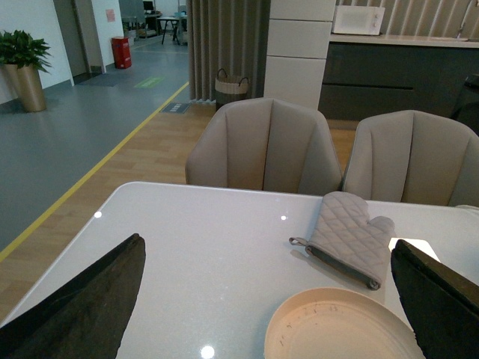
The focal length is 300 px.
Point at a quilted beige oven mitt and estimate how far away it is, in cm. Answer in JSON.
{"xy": [348, 235], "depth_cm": 58.5}
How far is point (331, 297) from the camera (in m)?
0.467
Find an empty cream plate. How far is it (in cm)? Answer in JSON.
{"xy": [337, 329], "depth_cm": 43.4}
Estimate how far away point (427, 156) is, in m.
0.860
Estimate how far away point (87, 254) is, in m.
0.574
